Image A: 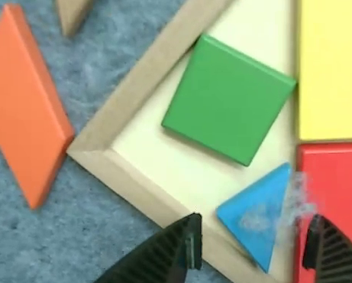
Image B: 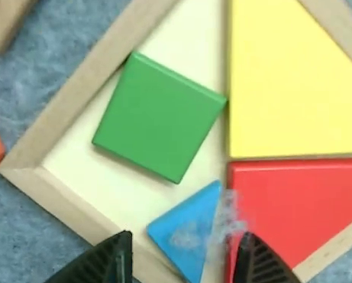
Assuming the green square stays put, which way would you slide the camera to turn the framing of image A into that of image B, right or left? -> Right
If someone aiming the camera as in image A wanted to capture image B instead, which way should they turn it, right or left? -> Right
